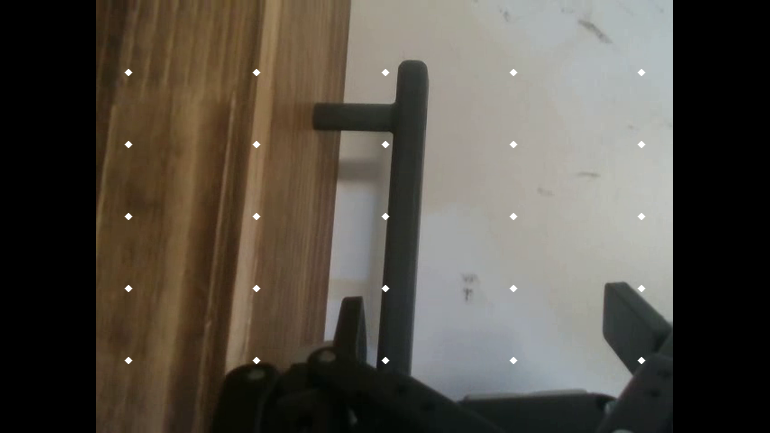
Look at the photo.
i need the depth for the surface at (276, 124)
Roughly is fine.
22 centimeters
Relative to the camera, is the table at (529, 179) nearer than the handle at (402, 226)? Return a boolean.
false
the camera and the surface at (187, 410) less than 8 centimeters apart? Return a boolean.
false
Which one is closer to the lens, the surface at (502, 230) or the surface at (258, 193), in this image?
the surface at (258, 193)
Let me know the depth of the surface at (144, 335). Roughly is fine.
19 centimeters
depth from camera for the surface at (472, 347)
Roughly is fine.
31 centimeters
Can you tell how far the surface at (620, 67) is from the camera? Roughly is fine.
32 centimeters
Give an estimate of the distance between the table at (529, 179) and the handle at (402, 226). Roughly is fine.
10 centimeters
